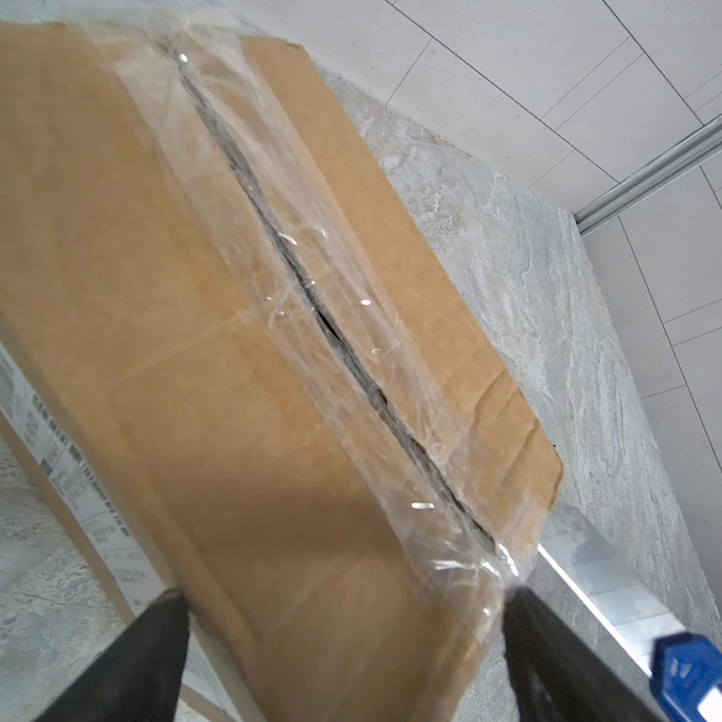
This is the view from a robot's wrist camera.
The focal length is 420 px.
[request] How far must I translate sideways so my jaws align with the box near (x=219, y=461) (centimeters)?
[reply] Probably 2.6 cm to the left.
